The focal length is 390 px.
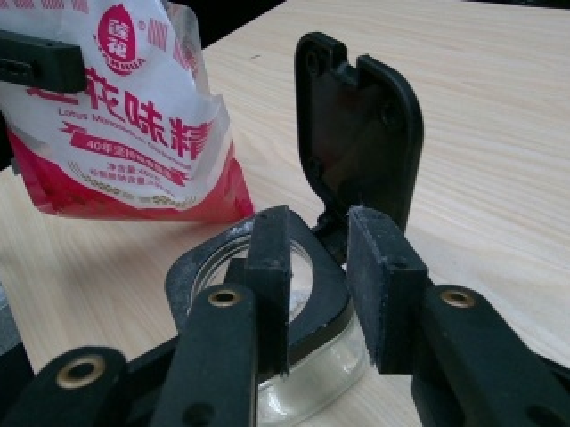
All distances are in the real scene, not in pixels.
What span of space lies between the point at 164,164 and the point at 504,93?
307 mm

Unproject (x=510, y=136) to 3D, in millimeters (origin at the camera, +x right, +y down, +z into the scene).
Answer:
(181, -62, 309)

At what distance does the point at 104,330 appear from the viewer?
0.913 feet

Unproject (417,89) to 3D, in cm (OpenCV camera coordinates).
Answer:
(13.1, -12.3, 38.2)

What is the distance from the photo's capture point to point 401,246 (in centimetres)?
8.3

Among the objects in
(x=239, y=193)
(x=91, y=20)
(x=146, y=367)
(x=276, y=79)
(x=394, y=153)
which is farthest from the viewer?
(x=276, y=79)

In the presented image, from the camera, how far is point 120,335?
0.891 feet

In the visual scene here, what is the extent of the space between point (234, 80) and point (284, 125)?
5.42 inches

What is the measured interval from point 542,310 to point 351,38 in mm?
397

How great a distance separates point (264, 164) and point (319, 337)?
0.231m

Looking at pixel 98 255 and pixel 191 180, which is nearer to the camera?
pixel 191 180

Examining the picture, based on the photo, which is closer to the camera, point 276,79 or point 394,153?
point 394,153

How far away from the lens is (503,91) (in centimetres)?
34.9

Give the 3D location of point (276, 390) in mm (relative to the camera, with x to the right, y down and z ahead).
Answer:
(-5, 99, 217)

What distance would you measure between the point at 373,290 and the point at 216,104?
15.2cm

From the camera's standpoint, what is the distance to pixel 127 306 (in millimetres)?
287

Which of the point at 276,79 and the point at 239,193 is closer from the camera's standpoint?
the point at 239,193

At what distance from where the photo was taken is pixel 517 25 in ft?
1.375

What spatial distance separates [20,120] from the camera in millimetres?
212

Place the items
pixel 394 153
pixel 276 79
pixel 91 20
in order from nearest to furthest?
1. pixel 394 153
2. pixel 91 20
3. pixel 276 79

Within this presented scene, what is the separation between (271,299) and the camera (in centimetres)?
7.4

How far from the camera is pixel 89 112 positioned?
202 millimetres

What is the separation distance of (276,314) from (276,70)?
0.451 m
